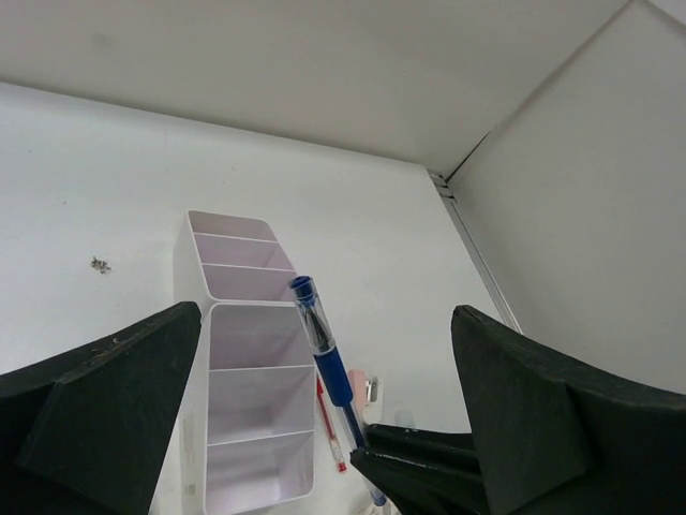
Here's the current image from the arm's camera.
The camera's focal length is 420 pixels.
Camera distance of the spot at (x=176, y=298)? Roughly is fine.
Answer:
Roughly 45 centimetres.
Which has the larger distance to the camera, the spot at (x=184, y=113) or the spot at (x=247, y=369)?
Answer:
the spot at (x=184, y=113)
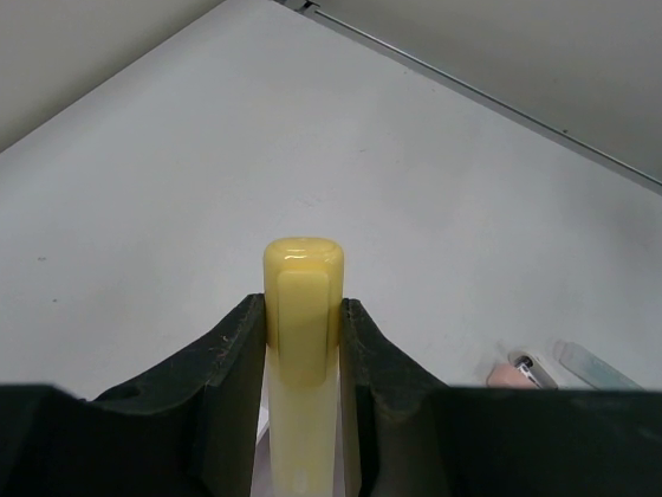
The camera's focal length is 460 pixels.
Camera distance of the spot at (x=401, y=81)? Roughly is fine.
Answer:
Roughly 55 centimetres.
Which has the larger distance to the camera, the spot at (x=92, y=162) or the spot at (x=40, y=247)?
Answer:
the spot at (x=92, y=162)
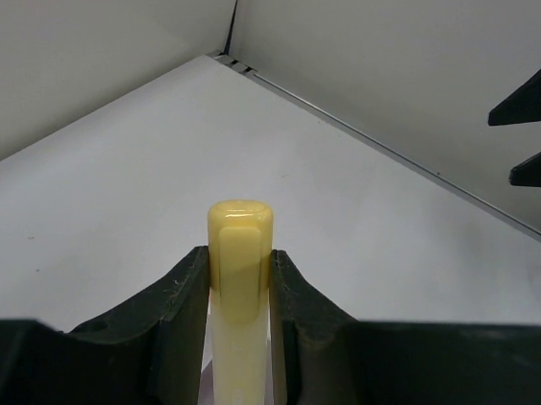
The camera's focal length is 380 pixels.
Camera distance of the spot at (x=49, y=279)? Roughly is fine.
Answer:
Roughly 30 centimetres.
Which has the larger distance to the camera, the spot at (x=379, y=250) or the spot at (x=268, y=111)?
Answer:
the spot at (x=268, y=111)
